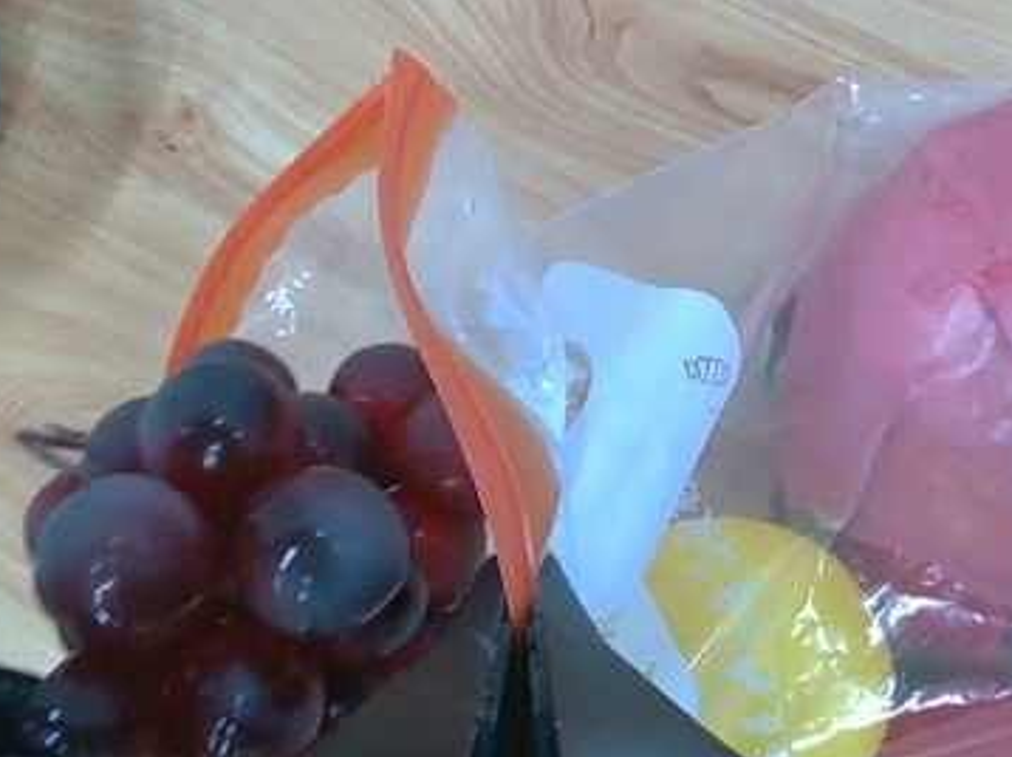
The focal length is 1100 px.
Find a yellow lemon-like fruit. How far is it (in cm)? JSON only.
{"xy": [773, 628], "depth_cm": 21.8}
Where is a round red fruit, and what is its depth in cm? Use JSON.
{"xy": [125, 557], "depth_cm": 11.8}
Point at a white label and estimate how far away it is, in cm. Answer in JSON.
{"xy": [660, 348], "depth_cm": 17.0}
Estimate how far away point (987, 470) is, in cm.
20.6
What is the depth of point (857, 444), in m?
0.22
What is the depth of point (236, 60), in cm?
33.7
